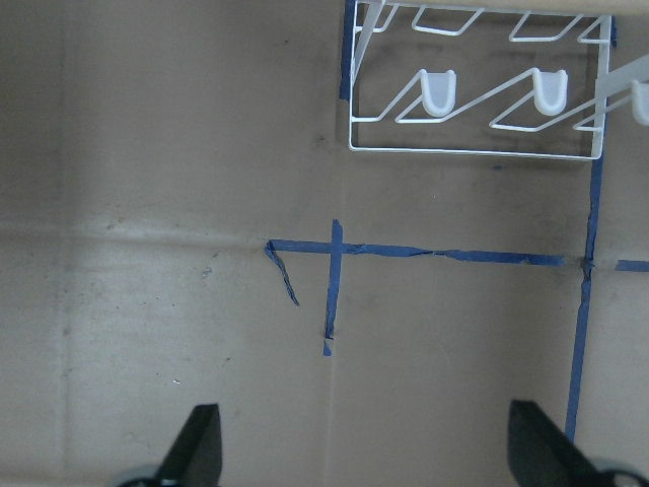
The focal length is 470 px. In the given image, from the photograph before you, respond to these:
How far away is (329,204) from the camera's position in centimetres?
43.3

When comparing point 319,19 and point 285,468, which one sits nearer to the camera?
point 319,19

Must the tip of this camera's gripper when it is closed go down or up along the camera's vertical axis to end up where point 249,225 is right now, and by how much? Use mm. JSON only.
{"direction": "up", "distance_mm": 74}

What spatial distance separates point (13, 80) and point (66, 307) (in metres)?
0.209

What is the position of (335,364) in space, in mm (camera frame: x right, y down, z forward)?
(8, 114, 445)

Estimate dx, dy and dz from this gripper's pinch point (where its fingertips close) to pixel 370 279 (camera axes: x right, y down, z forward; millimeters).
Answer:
(29, -24, 279)

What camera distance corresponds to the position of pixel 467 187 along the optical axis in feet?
1.429

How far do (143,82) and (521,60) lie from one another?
342 millimetres

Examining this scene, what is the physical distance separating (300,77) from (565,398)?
15.47 inches

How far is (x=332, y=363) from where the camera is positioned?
0.444 m

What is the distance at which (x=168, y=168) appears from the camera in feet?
1.400

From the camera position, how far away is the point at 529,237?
0.441 m

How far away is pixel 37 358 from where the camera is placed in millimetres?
436

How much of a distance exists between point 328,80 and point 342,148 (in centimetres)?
6.2

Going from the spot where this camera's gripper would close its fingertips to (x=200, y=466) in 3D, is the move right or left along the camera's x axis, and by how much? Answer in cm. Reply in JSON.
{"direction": "left", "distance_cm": 4.5}

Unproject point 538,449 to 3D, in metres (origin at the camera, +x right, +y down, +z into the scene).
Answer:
(0.056, 0.055, 0.124)

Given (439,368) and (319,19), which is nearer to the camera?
(319,19)

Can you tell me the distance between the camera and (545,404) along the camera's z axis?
0.454 metres

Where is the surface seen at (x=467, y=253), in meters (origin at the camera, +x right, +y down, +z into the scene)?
(0.132, 0.009, 0.440)

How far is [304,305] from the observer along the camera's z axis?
0.440 meters

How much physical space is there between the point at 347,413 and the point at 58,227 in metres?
0.317

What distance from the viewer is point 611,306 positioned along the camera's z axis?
1.470ft

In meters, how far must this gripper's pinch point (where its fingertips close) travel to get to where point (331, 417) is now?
0.308

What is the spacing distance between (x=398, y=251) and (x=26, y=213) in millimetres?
340
